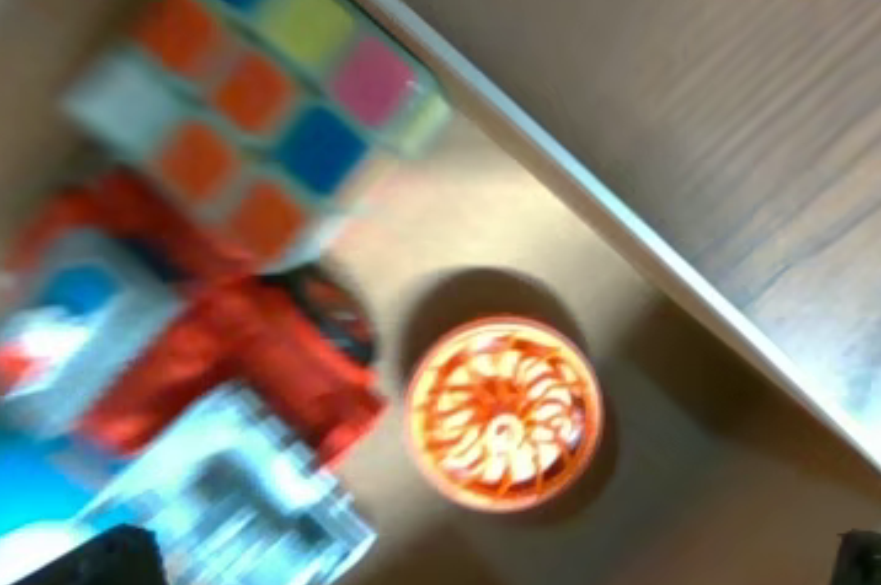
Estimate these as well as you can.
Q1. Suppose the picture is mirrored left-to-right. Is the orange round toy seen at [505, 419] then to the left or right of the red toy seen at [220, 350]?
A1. left

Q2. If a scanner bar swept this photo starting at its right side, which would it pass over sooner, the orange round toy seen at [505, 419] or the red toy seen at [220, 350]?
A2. the orange round toy

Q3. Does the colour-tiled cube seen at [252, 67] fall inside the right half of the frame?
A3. no

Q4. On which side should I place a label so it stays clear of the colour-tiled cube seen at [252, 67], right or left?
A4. right

